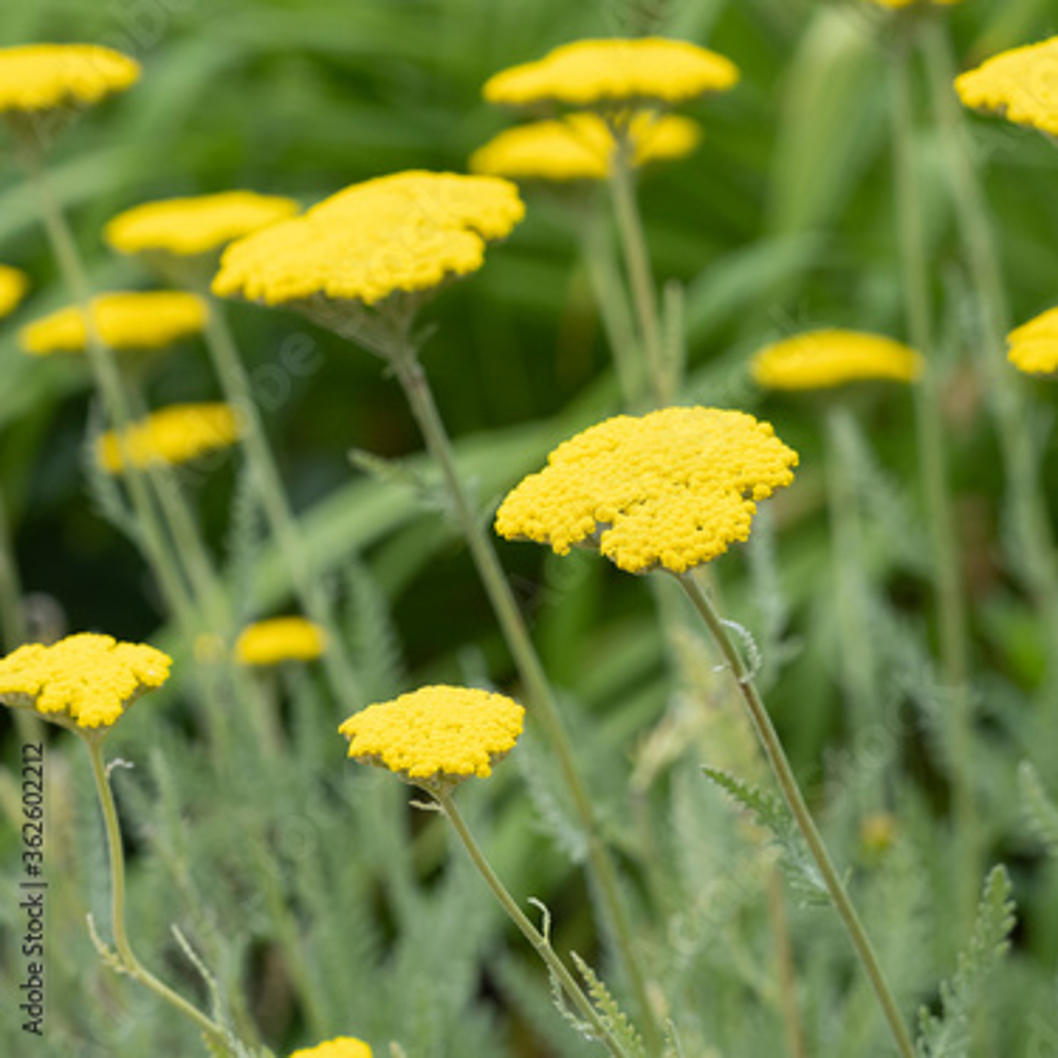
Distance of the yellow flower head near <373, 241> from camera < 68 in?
yes

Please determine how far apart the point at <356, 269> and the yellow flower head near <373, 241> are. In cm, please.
approximately 1.5 cm

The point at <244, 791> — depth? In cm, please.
approximately 95.2 cm

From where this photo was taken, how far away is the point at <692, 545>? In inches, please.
approximately 24.1 in

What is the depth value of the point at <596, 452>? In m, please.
approximately 0.659 m

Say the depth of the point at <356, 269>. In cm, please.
approximately 71.7 cm

